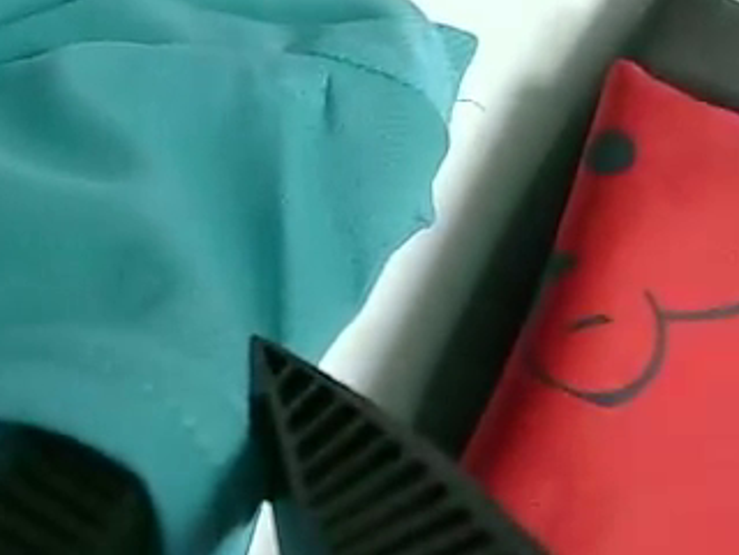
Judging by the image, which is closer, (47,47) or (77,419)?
(77,419)

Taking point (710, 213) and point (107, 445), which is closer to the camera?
point (107, 445)

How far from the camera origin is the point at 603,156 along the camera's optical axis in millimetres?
199

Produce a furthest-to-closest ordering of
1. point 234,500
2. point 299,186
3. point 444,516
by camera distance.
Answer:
1. point 299,186
2. point 234,500
3. point 444,516

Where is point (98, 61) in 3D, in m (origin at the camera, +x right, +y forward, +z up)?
(-0.045, 0.167, 0.035)

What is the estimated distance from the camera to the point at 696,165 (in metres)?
0.197

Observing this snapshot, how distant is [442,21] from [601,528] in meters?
0.102

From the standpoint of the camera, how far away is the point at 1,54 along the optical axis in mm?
175

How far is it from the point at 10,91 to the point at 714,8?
13.5 centimetres

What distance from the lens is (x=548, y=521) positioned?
19.0 centimetres

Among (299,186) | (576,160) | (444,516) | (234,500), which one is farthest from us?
(576,160)

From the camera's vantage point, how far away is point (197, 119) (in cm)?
16.5

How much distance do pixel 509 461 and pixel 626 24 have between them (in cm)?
9.5

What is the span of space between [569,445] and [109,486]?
0.105 meters

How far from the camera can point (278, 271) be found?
0.165 meters

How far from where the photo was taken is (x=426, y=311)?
0.221 metres

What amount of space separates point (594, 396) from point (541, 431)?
0.44 inches

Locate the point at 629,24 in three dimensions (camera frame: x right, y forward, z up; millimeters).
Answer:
(54, 221, 53)

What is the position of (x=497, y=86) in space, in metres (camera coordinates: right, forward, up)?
(0.027, 0.217, 0.040)

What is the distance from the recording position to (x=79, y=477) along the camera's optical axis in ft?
0.347

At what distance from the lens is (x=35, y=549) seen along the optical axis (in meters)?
0.094

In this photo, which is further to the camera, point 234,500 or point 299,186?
point 299,186

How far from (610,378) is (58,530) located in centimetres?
11.9
